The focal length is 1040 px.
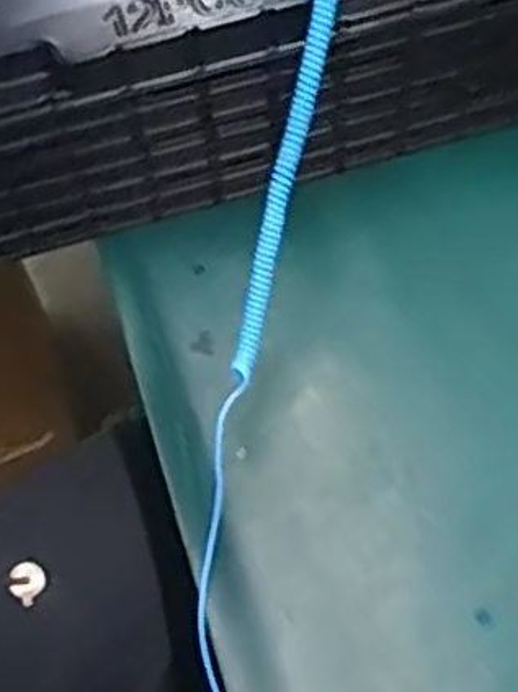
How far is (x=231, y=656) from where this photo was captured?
1.341 ft

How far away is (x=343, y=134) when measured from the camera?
1.566ft

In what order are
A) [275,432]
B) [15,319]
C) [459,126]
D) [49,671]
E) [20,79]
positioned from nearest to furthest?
[20,79] → [275,432] → [459,126] → [49,671] → [15,319]

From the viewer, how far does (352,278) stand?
0.467 m

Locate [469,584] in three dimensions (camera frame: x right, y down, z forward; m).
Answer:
(0.081, 0.092, 0.411)

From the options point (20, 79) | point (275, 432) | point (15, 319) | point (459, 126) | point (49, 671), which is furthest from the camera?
point (15, 319)

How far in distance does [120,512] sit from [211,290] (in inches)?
6.22

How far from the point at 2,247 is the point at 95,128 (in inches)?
3.46

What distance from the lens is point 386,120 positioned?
477 millimetres

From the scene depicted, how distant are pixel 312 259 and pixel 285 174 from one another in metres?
0.072

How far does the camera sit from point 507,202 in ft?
1.554

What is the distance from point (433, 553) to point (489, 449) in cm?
5.0

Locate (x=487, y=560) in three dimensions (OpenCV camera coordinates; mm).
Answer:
(89, 83, 414)

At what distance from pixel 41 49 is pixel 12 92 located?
0.065 feet

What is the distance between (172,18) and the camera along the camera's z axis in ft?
1.289

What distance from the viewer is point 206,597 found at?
1.360ft

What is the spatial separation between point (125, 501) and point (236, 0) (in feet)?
0.935

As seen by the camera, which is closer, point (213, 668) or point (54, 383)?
point (213, 668)

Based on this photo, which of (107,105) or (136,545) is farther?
(136,545)

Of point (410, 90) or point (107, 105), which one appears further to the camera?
point (410, 90)

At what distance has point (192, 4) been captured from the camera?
39.8 cm

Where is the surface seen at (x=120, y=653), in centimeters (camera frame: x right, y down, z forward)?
(-7.2, 15.9, 55.0)

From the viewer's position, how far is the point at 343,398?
0.450 meters
